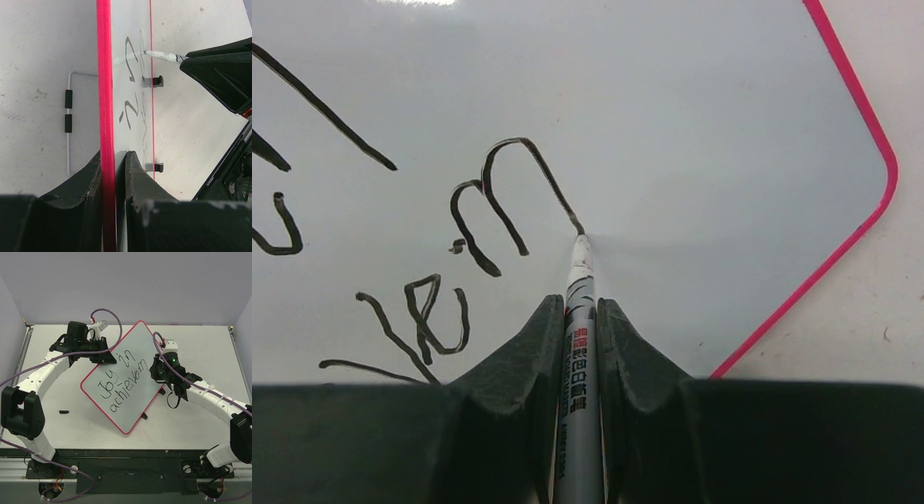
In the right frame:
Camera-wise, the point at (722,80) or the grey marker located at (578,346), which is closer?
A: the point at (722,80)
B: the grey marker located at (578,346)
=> B
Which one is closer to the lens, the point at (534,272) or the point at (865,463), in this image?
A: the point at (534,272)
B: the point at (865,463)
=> B
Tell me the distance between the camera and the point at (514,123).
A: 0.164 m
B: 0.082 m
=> A
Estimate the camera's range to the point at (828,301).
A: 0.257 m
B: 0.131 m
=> A
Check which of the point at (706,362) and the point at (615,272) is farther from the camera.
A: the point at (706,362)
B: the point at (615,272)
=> A
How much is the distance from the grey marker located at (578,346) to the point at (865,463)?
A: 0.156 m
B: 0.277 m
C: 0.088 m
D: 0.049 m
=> C
